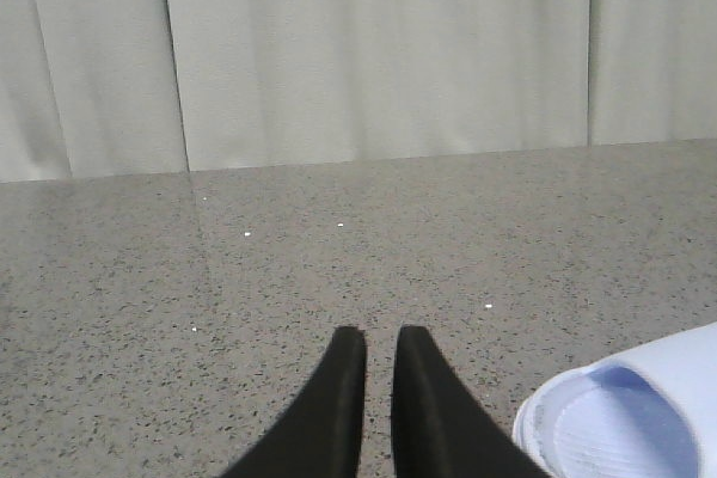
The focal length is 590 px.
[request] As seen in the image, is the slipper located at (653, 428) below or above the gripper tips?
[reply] below
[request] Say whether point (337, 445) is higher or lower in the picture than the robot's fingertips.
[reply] lower
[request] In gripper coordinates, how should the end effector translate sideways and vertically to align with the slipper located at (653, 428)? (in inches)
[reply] right 4.0in, then down 3.3in
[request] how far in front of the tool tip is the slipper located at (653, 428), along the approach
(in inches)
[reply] 3.1in
